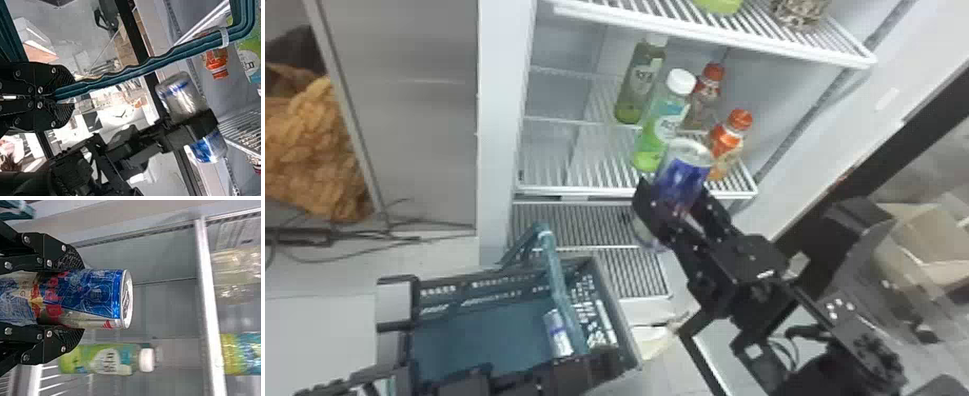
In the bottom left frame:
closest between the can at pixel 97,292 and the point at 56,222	the can at pixel 97,292
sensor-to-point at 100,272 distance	15.2 cm
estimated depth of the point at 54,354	13.9 cm
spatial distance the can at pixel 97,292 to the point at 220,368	17.6 cm
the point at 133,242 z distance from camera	37.0 cm
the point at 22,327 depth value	11.1 cm
